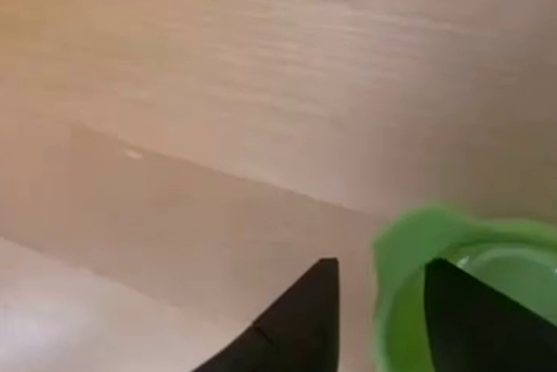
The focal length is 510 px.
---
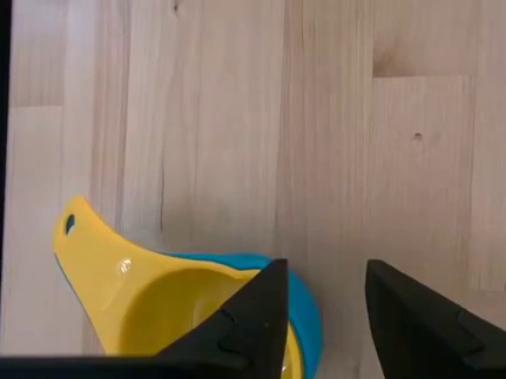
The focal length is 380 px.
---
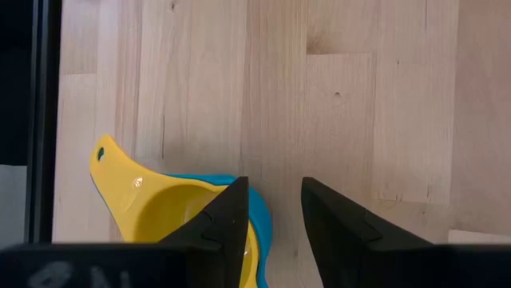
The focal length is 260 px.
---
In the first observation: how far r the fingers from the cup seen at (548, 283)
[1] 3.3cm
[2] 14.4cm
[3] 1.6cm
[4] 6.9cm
[1] 3.3cm
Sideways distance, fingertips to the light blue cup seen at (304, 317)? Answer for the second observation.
Left 0.9cm.
